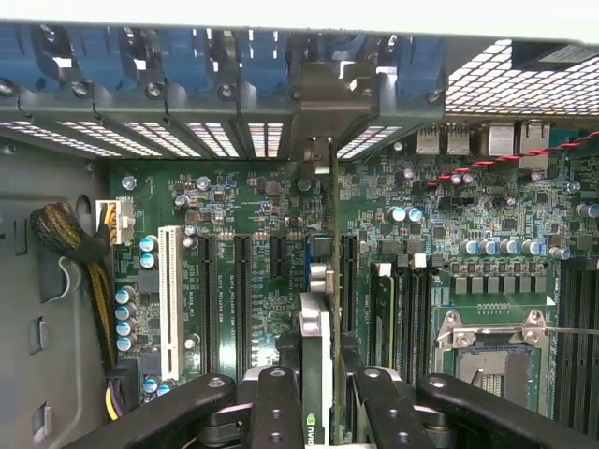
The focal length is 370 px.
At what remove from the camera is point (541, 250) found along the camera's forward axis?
228mm

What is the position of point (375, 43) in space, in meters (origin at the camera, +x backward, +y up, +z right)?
(-0.103, 0.052, 0.022)

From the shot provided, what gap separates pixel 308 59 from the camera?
0.107 m

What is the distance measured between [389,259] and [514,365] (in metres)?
0.107

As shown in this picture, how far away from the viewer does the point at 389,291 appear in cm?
19.6

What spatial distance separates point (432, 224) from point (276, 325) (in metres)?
0.113

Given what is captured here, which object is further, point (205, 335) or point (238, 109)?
point (205, 335)

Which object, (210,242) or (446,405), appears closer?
(446,405)

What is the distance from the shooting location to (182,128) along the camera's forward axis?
0.413 feet

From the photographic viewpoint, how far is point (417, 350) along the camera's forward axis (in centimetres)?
22.7

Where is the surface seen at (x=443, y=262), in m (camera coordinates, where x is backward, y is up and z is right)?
(-0.212, -0.019, 0.083)

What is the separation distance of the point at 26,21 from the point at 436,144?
191 millimetres

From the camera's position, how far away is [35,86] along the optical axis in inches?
3.76

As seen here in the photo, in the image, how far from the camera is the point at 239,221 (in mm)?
216

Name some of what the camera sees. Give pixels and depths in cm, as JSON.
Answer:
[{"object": "gpu", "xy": [315, 327], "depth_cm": 13.4}]

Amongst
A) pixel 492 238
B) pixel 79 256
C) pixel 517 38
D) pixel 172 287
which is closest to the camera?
pixel 517 38

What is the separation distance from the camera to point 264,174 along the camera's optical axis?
216 mm

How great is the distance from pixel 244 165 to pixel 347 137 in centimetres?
8.4
